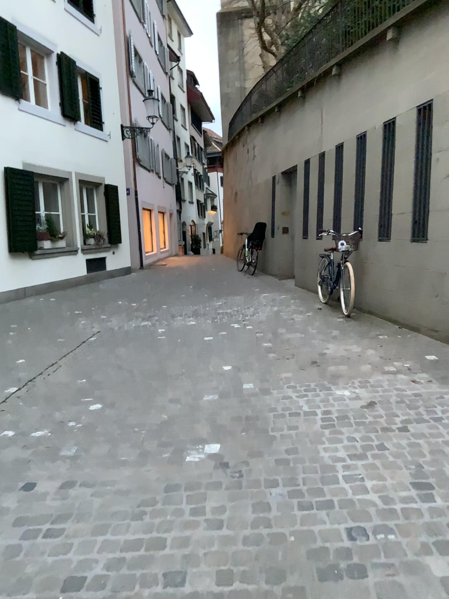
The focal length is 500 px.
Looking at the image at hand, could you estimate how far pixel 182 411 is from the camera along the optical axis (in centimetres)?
345

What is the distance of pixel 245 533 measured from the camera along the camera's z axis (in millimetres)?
2062

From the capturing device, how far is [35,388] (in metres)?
4.15

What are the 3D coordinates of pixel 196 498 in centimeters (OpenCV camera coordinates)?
(-13, 97, 235)

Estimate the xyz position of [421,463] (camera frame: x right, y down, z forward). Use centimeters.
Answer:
(100, 86, 251)

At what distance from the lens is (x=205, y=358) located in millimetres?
4758

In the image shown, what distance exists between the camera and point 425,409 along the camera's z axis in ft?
10.4

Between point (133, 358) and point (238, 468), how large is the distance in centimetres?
252

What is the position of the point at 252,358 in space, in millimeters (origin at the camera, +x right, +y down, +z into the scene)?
(271, 607, 4641)

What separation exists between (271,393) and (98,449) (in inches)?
53.1

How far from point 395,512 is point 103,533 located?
1256mm

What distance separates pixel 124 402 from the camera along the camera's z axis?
3.71 meters

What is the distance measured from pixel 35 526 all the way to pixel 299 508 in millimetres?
1179

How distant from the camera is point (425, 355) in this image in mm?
4207

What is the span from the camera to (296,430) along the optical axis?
9.92 feet

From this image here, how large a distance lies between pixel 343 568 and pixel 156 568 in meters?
0.70

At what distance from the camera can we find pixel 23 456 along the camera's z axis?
115 inches
